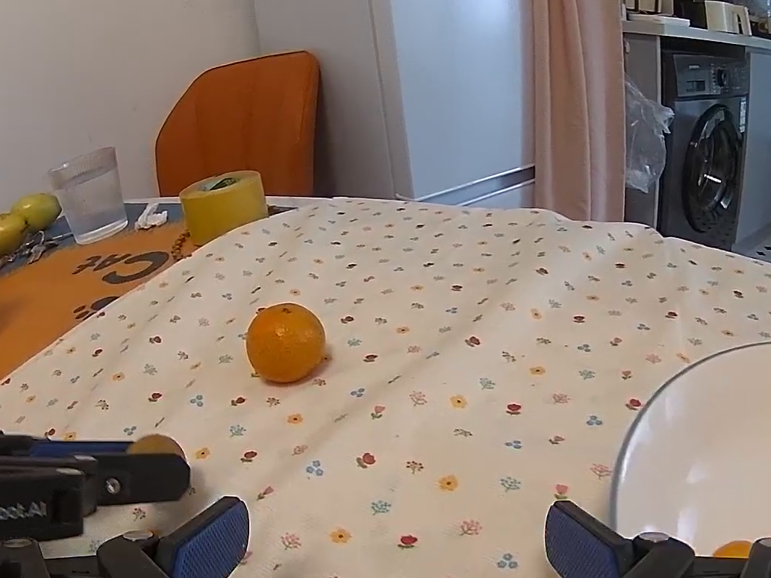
To crop the small orange fruit at pixel (x=285, y=336) out of the photo while keeping the yellow tape roll, which edge should you trim from: bottom or top?
bottom
If each half of the frame held a separate inventory, which half's inventory, right or left, would contain the yellow tape roll?
left
If the yellow tape roll were picked up and set down right beside the small orange fruit at pixel (x=285, y=336), would it have moved mostly away from the camera or toward the camera?
toward the camera
Is the left half of the image free of the part of the round white plate at pixel (x=757, y=441)?
yes
A horizontal line sweeps up the photo from the bottom edge. Which of the yellow tape roll or the small orange fruit at pixel (x=285, y=336) does it touch first?
the small orange fruit
